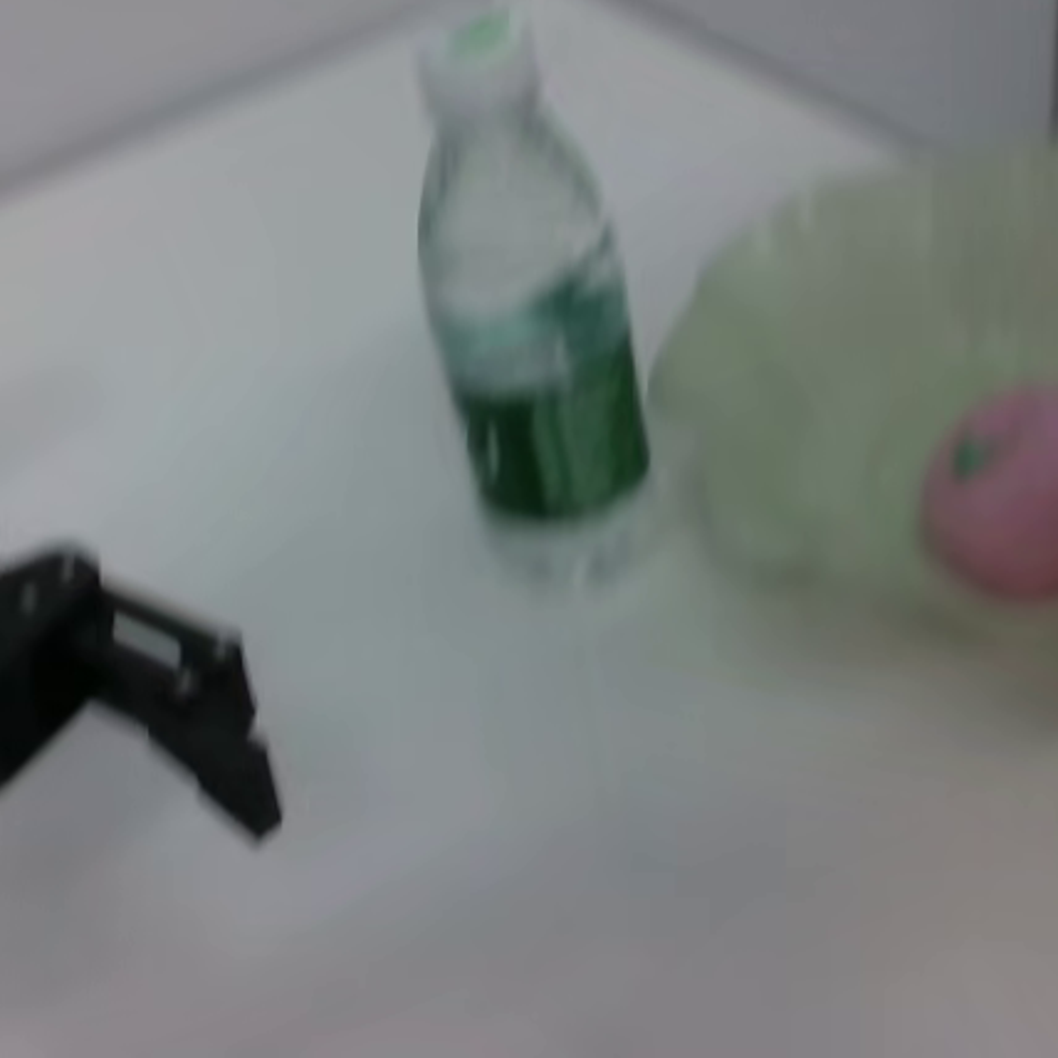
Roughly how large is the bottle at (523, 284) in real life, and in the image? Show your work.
Actual span ~ 15.4 cm
Edge pixels: (450, 28), (589, 515)
Span in pixels = sqrt((589 - 450)**2 + (515 - 28)**2) = 506 px
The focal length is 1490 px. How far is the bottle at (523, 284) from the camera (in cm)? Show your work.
Depth = focal length * actual span / span in pixels = 1490 * 15.4 / 506 = 45.3 cm
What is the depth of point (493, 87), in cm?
39.4
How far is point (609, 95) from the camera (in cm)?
75.7
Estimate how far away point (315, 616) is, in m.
0.51
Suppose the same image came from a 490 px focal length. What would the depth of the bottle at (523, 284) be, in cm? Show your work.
Depth = focal length * actual span / span in pixels = 490 * 15.4 / 506 = 14.9 cm
